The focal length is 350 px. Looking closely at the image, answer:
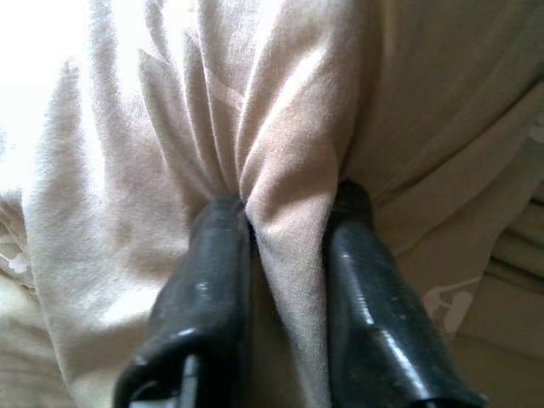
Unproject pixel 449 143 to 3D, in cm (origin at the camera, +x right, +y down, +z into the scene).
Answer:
(4.7, -1.5, 9.0)

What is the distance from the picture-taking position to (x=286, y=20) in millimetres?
67

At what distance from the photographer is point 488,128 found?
0.093 metres

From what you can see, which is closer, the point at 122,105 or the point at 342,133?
the point at 342,133

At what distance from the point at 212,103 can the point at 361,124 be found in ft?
0.117

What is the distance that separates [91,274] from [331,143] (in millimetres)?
76

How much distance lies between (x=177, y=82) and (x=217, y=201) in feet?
0.108

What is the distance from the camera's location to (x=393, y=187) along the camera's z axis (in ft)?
0.306

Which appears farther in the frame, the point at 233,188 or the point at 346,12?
the point at 233,188

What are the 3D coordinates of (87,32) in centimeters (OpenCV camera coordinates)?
(-5.3, -4.8, 9.6)

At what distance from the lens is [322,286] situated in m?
0.068

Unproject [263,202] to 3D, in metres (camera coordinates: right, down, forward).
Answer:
(-0.002, 0.001, 0.073)

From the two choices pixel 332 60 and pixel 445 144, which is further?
pixel 445 144

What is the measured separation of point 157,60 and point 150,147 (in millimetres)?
23

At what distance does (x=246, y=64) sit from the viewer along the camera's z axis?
0.246ft

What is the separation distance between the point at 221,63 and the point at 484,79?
66mm

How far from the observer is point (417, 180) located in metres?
0.094

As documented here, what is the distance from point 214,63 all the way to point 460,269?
0.321 feet

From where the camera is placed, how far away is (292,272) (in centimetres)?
7.0

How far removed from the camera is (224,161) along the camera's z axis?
3.34 inches

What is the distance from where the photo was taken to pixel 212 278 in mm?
58
